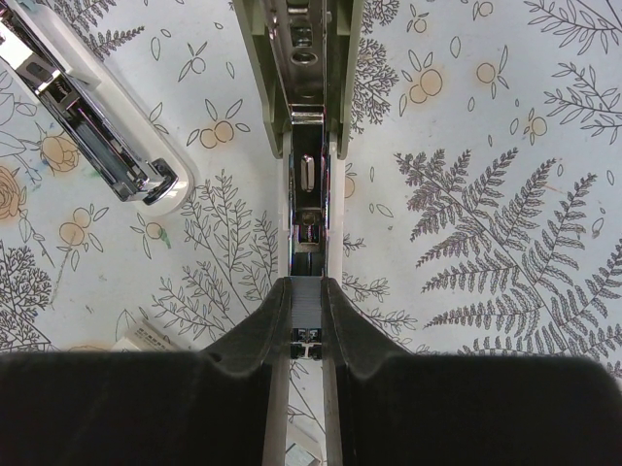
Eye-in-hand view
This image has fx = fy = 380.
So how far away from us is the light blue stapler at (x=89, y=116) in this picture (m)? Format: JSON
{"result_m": 0.154}
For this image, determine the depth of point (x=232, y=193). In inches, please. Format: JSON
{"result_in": 7.1}
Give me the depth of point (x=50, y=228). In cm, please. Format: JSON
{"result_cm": 18.6}
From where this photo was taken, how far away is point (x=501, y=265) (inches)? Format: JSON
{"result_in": 7.0}
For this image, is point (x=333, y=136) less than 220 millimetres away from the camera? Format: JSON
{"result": true}
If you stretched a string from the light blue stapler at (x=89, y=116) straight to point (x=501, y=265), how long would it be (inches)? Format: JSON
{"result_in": 7.6}
